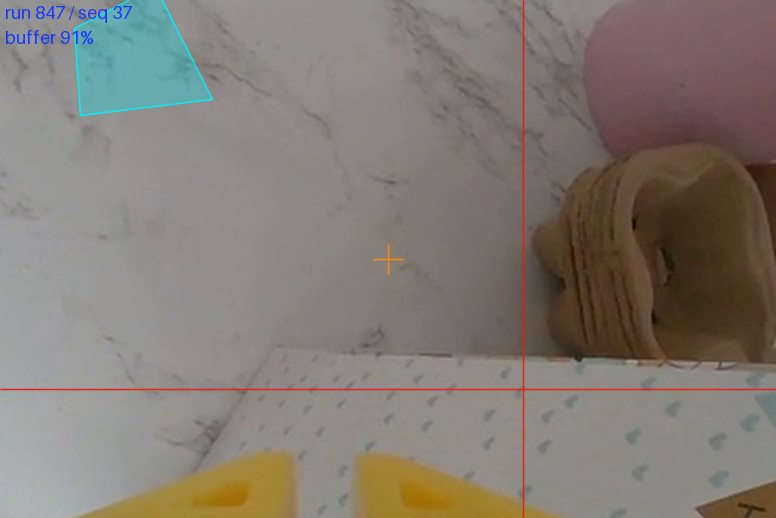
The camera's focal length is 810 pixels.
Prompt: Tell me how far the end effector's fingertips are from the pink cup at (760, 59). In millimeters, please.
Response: My estimate: 345 mm.

